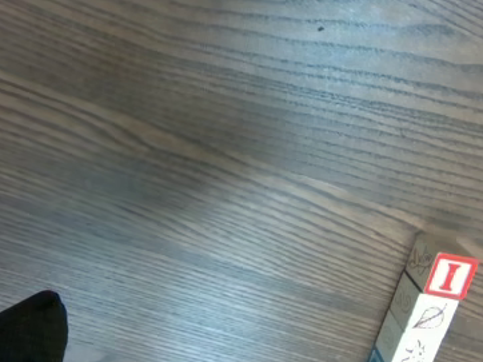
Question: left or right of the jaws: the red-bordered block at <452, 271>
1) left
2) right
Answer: 2)

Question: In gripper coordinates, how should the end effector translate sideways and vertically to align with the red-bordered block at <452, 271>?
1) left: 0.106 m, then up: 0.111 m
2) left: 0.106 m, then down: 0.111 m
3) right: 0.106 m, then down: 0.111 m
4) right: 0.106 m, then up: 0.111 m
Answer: 3)

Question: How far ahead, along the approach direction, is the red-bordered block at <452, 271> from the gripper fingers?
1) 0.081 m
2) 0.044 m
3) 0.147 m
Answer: 3)

